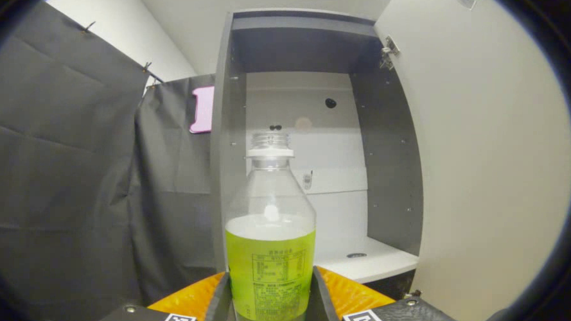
the spot at pixel <398, 158> depth from viewpoint: 43.3 centimetres
camera-to-spot at pixel <258, 241> distance: 10.2 centimetres
farther of the open cabinet at <298, 122> and the spot at pixel <168, 264>: the spot at pixel <168, 264>
the open cabinet at <298, 122>–the spot at pixel <298, 158> distance: 13.2 centimetres
more distant: the spot at pixel <298, 158> or the spot at pixel <158, 190>: the spot at pixel <158, 190>
far object the spot at pixel <171, 140> vs the spot at pixel <348, 156>: the spot at pixel <171, 140>
